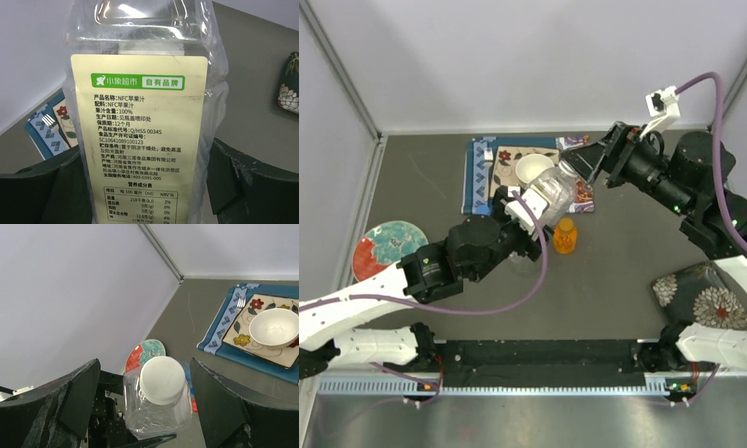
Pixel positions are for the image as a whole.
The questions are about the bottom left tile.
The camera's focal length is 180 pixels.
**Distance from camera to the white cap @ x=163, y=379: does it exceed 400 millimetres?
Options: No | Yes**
No

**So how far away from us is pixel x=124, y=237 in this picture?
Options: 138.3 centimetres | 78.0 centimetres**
78.0 centimetres

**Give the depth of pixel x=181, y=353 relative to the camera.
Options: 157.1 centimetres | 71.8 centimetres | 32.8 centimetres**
71.8 centimetres

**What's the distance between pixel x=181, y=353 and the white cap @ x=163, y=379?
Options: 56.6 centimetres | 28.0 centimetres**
56.6 centimetres

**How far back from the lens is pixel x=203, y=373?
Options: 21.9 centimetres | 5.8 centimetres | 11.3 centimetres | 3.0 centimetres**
11.3 centimetres

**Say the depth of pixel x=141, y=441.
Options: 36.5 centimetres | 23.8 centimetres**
23.8 centimetres

